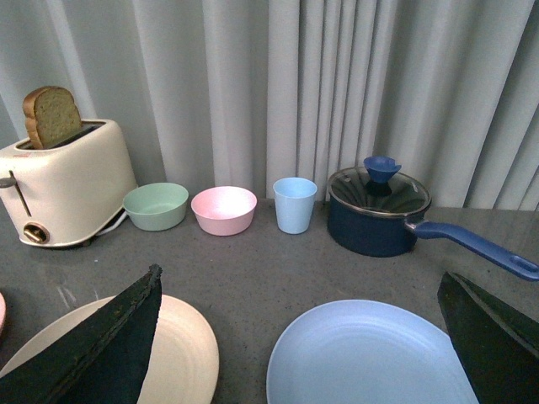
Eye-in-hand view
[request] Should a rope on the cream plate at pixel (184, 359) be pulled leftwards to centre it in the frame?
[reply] no
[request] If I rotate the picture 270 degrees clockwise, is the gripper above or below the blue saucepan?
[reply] below
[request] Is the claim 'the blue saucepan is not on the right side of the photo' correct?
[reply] no
